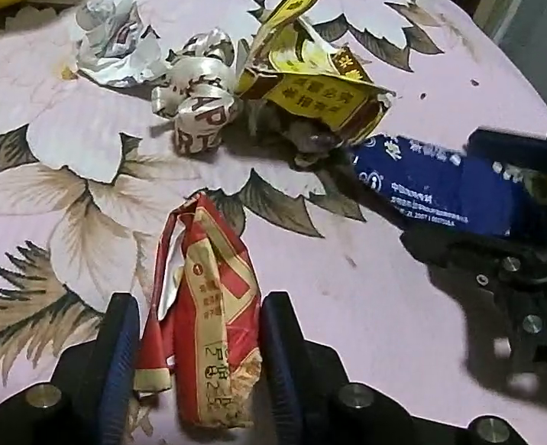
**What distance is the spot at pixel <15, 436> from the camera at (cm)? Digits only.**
6.3

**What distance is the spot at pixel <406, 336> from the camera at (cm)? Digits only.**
15.4

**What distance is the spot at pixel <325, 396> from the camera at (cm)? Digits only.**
8.4

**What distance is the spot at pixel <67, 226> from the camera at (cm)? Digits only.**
13.4

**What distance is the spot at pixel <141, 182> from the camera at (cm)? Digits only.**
15.4

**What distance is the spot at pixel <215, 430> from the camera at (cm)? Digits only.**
11.7

